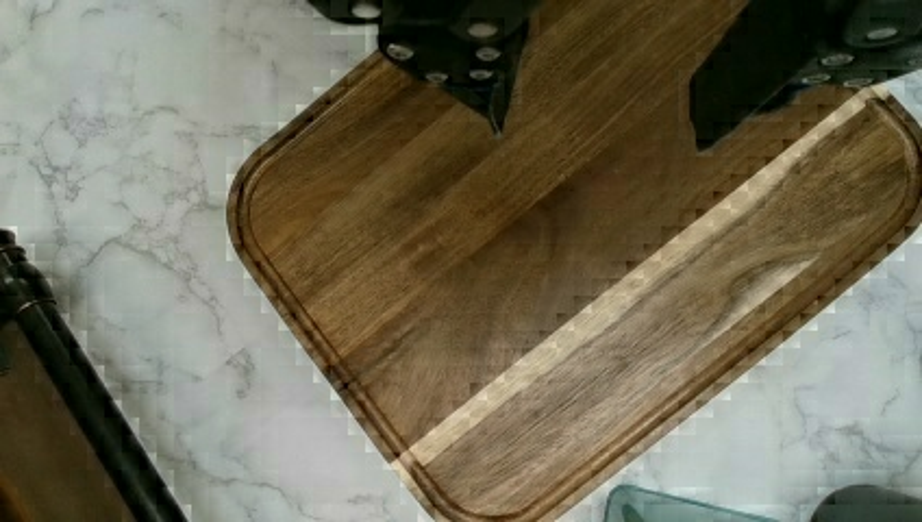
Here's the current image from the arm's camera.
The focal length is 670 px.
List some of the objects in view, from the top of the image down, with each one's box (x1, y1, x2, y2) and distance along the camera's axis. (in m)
1. wooden cutting board: [228, 0, 922, 520], 0.433 m
2. black cylindrical object: [0, 231, 187, 522], 0.392 m
3. wooden cutting board: [0, 322, 135, 522], 0.400 m

